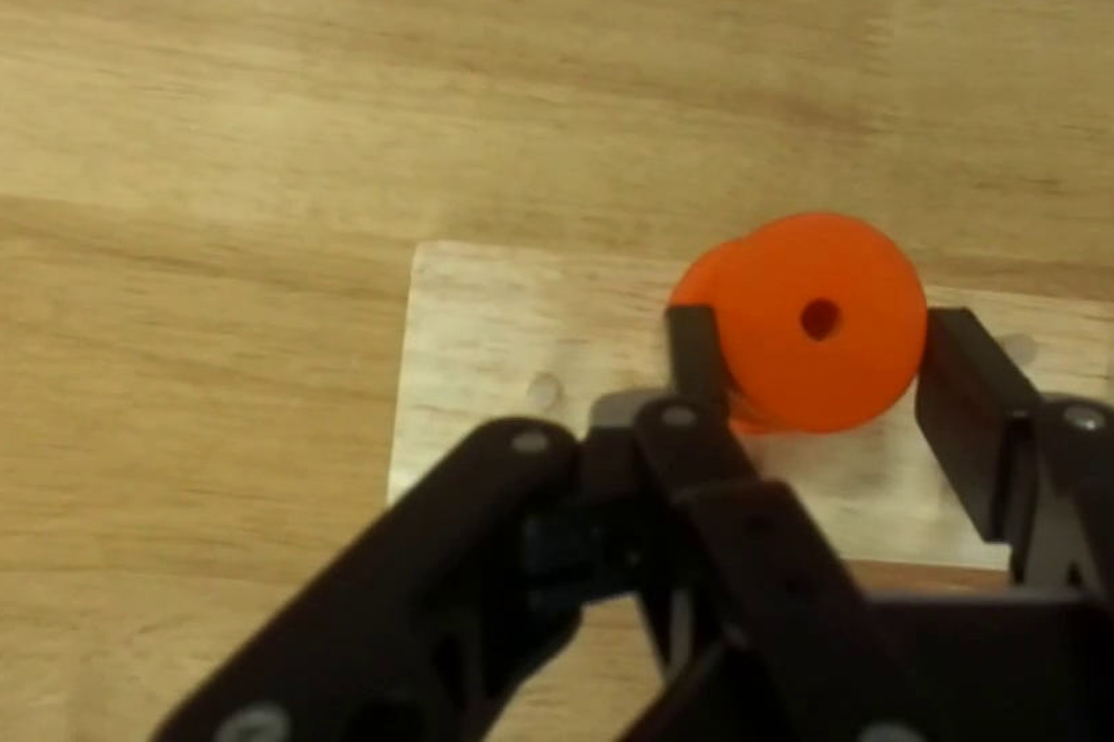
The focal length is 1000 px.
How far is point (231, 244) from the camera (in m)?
0.198
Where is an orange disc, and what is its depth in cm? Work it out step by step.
Pixel: (836, 375)
Endpoints: (761, 227), (864, 423)
Apparent size = √((864 - 761)² + (423 - 227)²) = 221 px
True size ≈ 3.5 cm
Depth = focal length · true size / apparent size = 1000 · 3.5 / 221 = 15.8 cm
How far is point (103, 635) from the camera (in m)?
0.186
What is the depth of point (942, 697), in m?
0.082
